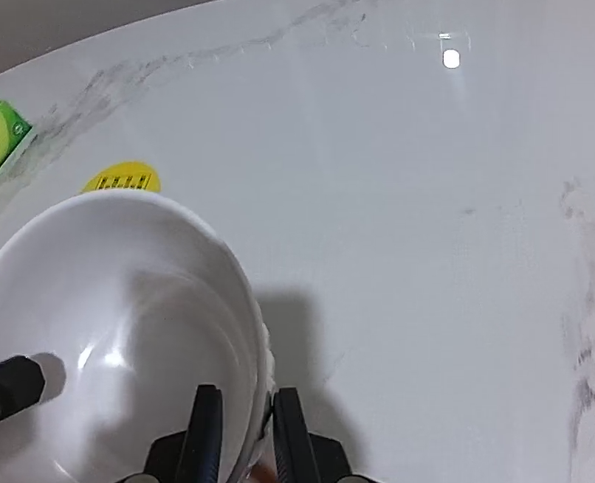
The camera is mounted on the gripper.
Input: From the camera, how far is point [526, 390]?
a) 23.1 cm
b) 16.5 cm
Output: a
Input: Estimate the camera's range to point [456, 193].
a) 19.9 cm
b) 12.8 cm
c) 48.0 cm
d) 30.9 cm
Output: d
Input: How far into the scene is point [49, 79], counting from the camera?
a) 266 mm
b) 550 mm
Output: b
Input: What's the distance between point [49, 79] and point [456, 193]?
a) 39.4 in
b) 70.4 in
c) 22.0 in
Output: c
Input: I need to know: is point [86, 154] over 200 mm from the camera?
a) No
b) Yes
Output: b
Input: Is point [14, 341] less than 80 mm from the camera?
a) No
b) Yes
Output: a
